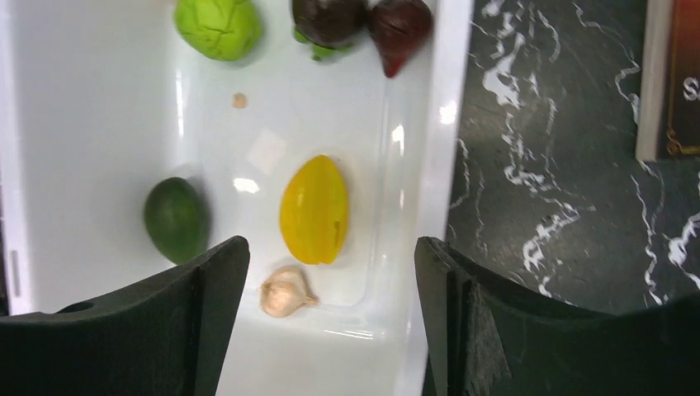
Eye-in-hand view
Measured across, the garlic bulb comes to 4.6 centimetres.
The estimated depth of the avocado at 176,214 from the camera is 34.0 centimetres.
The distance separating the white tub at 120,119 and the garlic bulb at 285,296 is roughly 22.5 centimetres.
